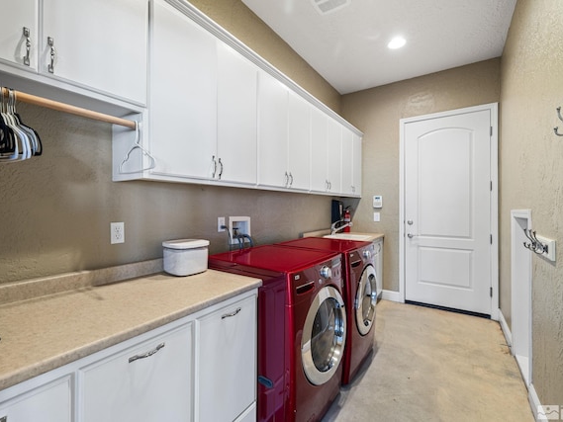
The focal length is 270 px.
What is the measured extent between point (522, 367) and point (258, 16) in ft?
11.8

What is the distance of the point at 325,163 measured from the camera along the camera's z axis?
2886 millimetres

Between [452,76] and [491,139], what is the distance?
0.91m

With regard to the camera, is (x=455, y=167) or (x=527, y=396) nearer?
(x=527, y=396)

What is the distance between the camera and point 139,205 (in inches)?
60.1

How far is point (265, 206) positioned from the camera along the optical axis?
2.48 meters

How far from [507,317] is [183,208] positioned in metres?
3.16

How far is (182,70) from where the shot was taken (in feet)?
4.63

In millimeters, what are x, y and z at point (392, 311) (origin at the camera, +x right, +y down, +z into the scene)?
(1349, 1230, 3273)

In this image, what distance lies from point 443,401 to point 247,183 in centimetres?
196

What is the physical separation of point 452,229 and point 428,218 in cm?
28

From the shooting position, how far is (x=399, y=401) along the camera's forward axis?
70.3 inches

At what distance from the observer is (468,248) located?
3.17 meters

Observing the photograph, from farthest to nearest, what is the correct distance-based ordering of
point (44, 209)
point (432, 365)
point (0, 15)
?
1. point (432, 365)
2. point (44, 209)
3. point (0, 15)

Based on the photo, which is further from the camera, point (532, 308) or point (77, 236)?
point (532, 308)

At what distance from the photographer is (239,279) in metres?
1.41

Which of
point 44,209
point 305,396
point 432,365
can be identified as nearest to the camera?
point 44,209

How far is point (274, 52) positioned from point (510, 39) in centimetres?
218

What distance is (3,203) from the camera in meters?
1.07

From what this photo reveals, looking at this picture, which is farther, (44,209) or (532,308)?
(532,308)

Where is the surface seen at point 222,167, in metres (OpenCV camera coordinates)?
(-0.37, -0.27, 1.65)

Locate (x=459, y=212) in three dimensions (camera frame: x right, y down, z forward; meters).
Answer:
(2.13, 0.02, 3.21)

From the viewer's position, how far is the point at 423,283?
344cm
